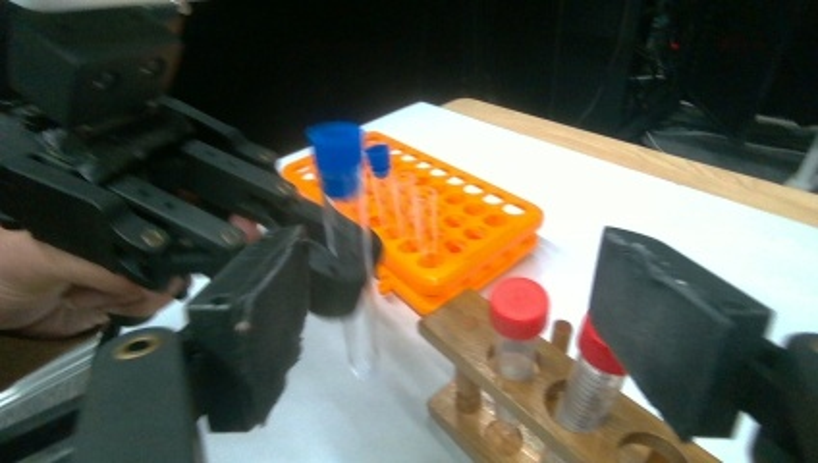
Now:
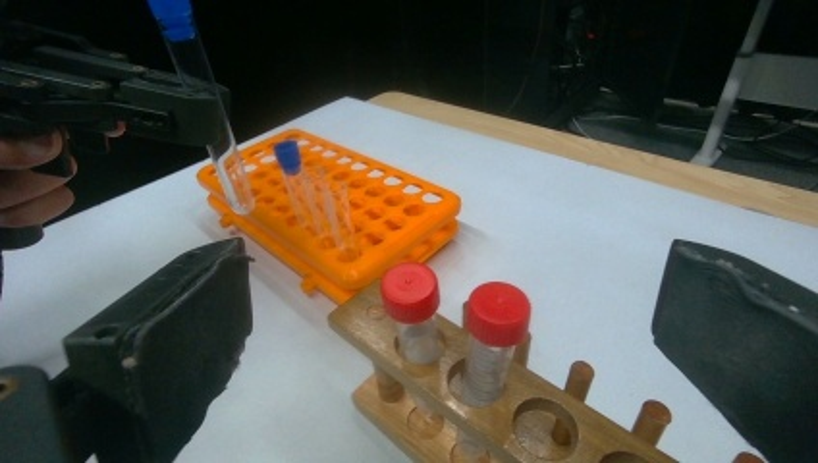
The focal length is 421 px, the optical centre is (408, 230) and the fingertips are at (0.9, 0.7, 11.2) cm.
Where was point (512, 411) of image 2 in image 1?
[615, 442]
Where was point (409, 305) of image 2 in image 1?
[517, 323]
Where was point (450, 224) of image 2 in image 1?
[530, 238]
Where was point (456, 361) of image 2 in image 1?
[552, 382]
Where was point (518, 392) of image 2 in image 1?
[621, 424]
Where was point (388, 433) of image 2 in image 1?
[463, 444]
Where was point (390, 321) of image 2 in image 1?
[484, 334]
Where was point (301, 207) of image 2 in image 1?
[383, 209]
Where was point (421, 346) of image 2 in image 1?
[516, 363]
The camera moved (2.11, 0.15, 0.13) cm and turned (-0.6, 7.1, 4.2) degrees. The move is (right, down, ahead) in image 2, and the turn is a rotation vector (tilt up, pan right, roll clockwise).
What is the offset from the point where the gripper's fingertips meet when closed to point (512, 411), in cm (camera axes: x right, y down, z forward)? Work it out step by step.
In image 1: (615, 442)
Lens distortion: small
With the camera's turn undone = (615, 442) rotated by (0.6, -7.1, -4.2) degrees = (566, 413)
Disparity in x = 566 - 512 = 54 px
Pixels from centre = 566 - 408 = 158 px
Depth = (focal length · move right - pixels from centre · move ahead) / disparity = (421 · 2.11 - 158 · 0.13) / 54 = (888.31 - 20.54) / 54 = 867.77 / 54 = 16.1 cm
Right of the camera = (x - centre x) · depth / focal length = (512 - 408) · 16.1 / 421 = 4.0 cm
Down from the camera = (y - centre y) · depth / focal length = (411 - 230) · 16.1 / 421 = 6.9 cm
From the fingertips = (right, down, depth) - fingertips = (4.0, 6.9, 16.1) - (0.9, 0.7, 11.2) = (3.1, 6.2, 4.9) cm
Between the fingers? no
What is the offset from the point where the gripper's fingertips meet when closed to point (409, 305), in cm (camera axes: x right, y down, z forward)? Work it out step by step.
In image 1: (517, 323)
Lens distortion: small
With the camera's turn undone = (517, 323) rotated by (0.6, -7.1, -4.2) degrees = (469, 310)
Disparity in x = 469 - 409 = 60 px
Pixels from centre = 469 - 408 = 61 px
Depth = (focal length · move right - pixels from centre · move ahead) / disparity = (421 · 2.11 - 61 · 0.13) / 60 = (888.31 - 7.93) / 60 = 880.38 / 60 = 14.7 cm
Right of the camera = (x - centre x) · depth / focal length = (409 - 408) · 14.7 / 421 = 0.0 cm
Down from the camera = (y - centre y) · depth / focal length = (305 - 230) · 14.7 / 421 = 2.6 cm
From the fingertips = (right, down, depth) - fingertips = (0.0, 2.6, 14.7) - (0.9, 0.7, 11.2) = (-0.9, 1.9, 3.5) cm
Between the fingers? no
